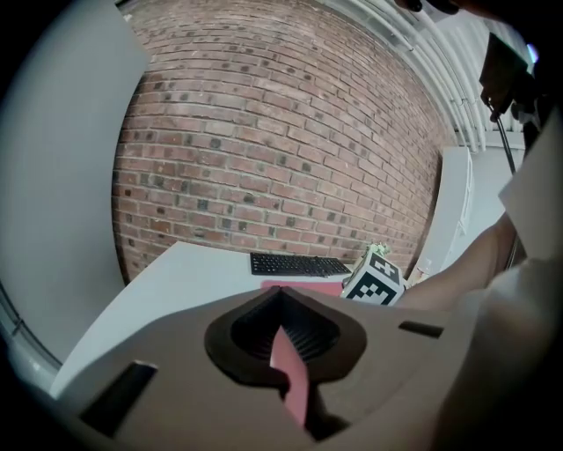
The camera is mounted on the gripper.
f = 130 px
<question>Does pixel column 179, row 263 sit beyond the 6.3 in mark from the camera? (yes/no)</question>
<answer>yes</answer>
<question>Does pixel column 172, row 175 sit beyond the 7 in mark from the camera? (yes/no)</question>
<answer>yes</answer>
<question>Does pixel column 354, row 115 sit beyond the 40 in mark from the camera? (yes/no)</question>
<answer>no</answer>
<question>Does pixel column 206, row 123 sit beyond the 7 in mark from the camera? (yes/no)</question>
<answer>yes</answer>
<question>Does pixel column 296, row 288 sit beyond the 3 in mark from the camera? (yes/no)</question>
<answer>yes</answer>
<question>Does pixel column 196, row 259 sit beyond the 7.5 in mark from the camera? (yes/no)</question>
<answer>yes</answer>
